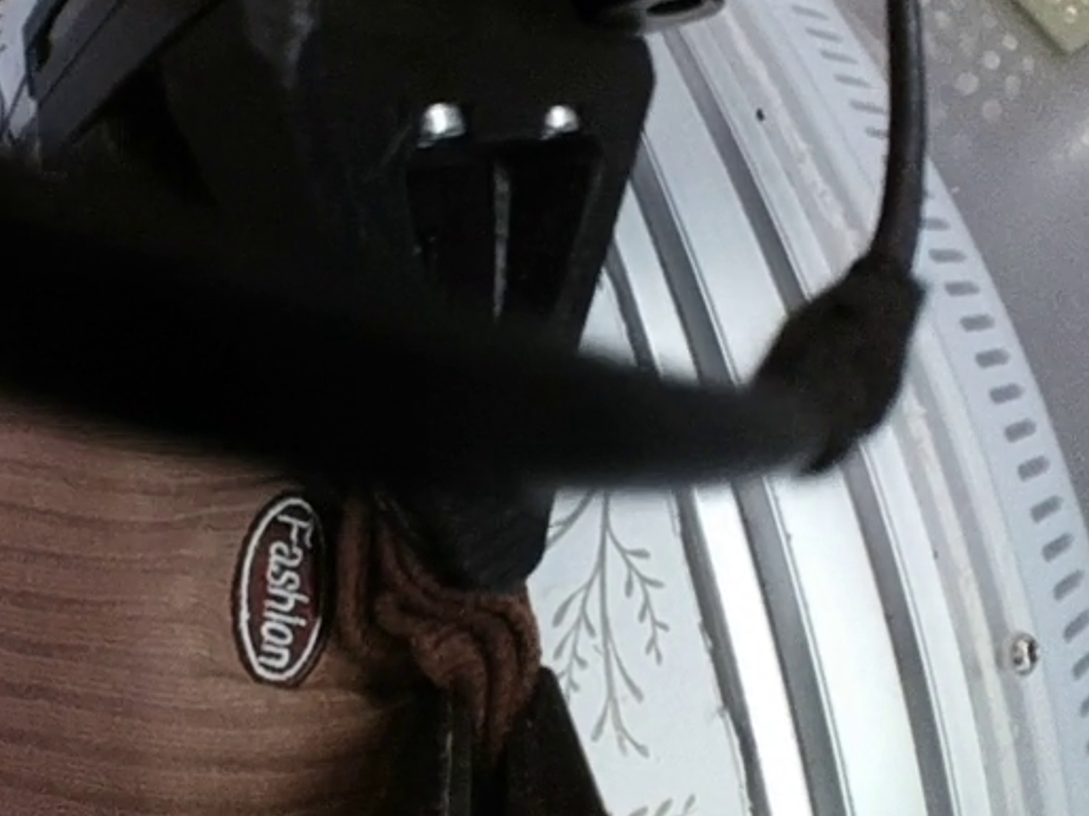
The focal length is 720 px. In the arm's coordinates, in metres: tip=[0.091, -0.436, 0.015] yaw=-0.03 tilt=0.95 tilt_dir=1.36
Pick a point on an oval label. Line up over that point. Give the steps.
Oval label: pixel (284, 590)
Going straight down, the gripper lands at: (489, 696)
Error right in the picture ≈ -0.029 m
Error up in the picture ≈ 0.014 m
Picture right, in the arm's axes = (cos(yaw), sin(yaw)) = (cos(-0.03), sin(-0.03)) = (1.000, -0.030)
Picture up, in the arm's axes = (-sin(yaw), cos(yaw)) = (0.030, 1.000)
Move = error right × picture right + error up × picture up = -0.029 × (1.000, -0.030) + 0.014 × (0.030, 1.000) = (-0.029, 0.015) m
Target = tip + move = (0.091, -0.436) + (-0.029, 0.015) = (0.062, -0.421) m
Length of the move = √((-0.029)² + 0.015²) = 0.033 m
Already lined up (within 0.02 m)? 0.033 ≥ 0.02, so no
